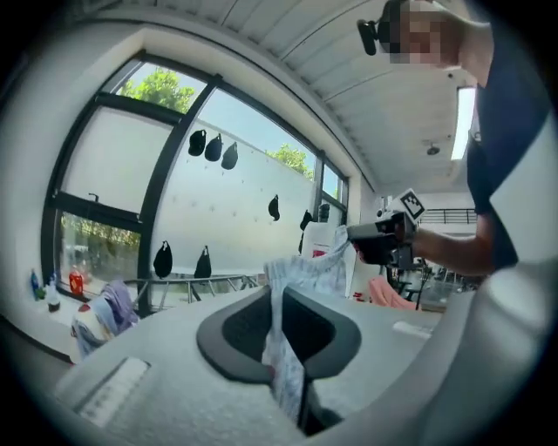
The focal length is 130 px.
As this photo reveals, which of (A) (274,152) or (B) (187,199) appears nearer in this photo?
(B) (187,199)

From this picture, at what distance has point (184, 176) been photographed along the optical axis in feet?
2.86

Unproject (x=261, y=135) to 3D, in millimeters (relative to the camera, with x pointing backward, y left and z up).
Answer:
(-1295, 151, 926)

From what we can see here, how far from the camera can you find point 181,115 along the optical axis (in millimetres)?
734

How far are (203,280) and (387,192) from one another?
406.5 centimetres

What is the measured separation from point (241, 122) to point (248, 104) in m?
0.27

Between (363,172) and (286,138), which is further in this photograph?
(363,172)

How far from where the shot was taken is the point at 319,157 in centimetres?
186.0

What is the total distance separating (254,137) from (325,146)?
3.732 feet

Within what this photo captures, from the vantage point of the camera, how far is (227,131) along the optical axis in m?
1.06

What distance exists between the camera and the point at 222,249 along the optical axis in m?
1.06

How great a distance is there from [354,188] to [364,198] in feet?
1.08

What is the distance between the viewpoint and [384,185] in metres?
2.86

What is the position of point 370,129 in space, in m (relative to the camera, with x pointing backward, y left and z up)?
(-1.499, -1.431, 1.370)

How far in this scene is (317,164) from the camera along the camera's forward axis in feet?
6.08

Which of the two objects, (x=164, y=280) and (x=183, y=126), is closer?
(x=164, y=280)

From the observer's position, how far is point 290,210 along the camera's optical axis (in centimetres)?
153.3
